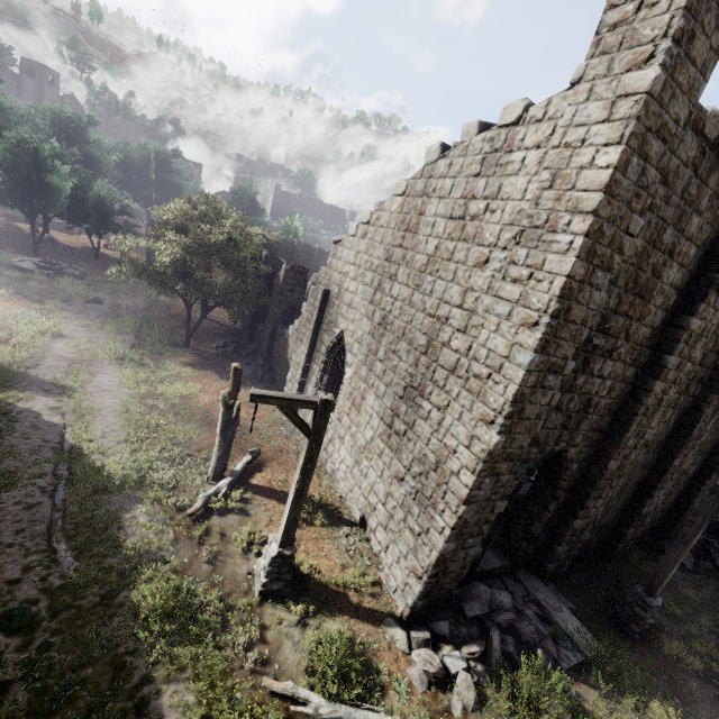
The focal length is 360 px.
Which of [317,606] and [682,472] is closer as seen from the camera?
[317,606]

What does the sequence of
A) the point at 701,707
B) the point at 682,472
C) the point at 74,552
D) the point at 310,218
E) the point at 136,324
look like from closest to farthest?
the point at 74,552 → the point at 701,707 → the point at 682,472 → the point at 136,324 → the point at 310,218

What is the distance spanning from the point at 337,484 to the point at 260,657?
5795 millimetres

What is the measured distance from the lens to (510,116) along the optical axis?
7.45m

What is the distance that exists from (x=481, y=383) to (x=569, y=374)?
167cm

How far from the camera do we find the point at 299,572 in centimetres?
846

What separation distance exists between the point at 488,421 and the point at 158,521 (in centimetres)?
816

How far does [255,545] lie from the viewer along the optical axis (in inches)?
356

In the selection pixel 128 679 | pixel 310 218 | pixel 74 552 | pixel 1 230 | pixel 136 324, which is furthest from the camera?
pixel 310 218

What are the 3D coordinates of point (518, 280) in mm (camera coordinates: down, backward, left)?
(-1472, -6684, -2955)

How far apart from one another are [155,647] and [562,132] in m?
11.5

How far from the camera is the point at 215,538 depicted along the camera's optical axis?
8.91 metres

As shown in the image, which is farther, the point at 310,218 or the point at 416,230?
the point at 310,218

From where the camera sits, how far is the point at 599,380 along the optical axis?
27.5 ft

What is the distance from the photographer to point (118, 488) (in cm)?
944

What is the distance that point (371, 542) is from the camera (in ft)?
33.3

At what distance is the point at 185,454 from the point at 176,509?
249cm

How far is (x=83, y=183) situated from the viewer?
106 feet

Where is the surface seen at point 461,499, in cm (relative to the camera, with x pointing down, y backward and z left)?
(283, -728, -206)

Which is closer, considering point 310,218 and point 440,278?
point 440,278

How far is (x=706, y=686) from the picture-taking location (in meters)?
8.99

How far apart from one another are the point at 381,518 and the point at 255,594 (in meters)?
3.63

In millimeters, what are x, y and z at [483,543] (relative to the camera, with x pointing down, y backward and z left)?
(4642, -9086, -3137)
